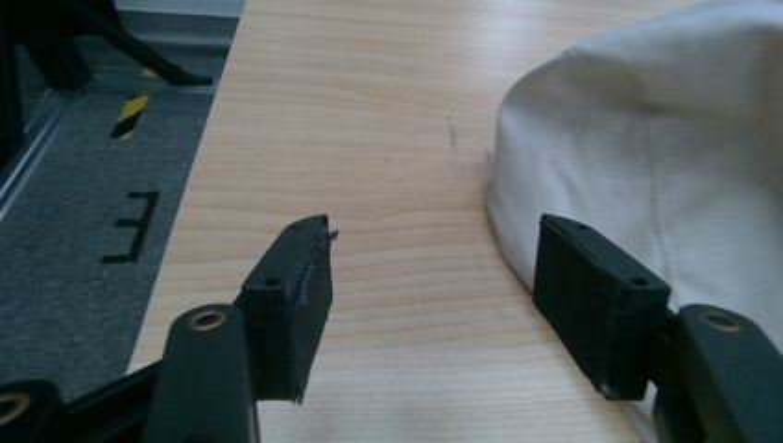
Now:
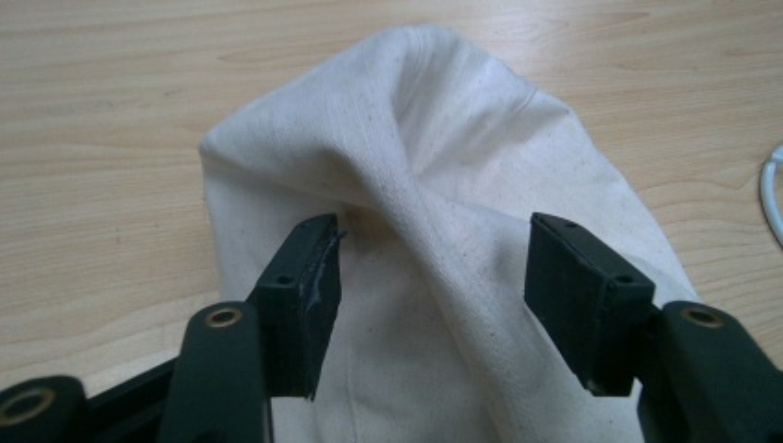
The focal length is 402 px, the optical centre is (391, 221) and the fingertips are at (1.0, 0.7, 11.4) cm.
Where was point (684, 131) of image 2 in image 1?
out of view
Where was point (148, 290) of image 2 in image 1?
[418, 199]
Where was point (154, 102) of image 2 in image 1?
[399, 72]
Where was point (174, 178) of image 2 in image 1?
[425, 125]
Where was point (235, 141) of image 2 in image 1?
[623, 42]
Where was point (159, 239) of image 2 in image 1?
[421, 164]
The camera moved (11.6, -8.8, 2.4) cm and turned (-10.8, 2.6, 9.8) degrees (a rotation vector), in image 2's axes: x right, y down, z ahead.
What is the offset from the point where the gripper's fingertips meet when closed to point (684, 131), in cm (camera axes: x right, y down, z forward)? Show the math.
Match in image 1: out of view, so can't triangulate
Depth by eye ≈ 26.0 cm
Right of the camera ≈ 19.1 cm
Down from the camera ≈ -5.9 cm
From the fingertips = (right, down, depth) - fingertips = (19.1, -5.9, 26.0) - (1.0, 0.7, 11.4) = (18.1, -6.6, 14.6) cm
If I closed now, would that point be between the fingertips? no
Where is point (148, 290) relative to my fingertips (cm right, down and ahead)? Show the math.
Match in image 1: (418, 199)
Lens distortion: small
Corrected for the turn = (418, 199) rotated by (10.8, -2.6, -9.8) degrees = (389, 119)
Parallax in x = 389 - 148 = 241 px
Pixels from centre = 389 - 391 = -2 px
Depth = (focal length · move right - pixels from centre · move ahead) / parallax = (402 · 11.6 - (-2) · 2.4) / 241 = (4663.2 - (-4.8)) / 241 = 4668 / 241 = 19.4 cm
Right of the camera = (x - centre x) · depth / focal length = (148 - 391) · 19.4 / 402 = -11.7 cm
Down from the camera = (y - centre y) · depth / focal length = (290 - 221) · 19.4 / 402 = 3.3 cm
From the fingertips = (right, down, depth) - fingertips = (-11.7, 3.3, 19.4) - (1.0, 0.7, 11.4) = (-12.7, 2.6, 8.0) cm
If I closed now, would that point be between the fingertips? no
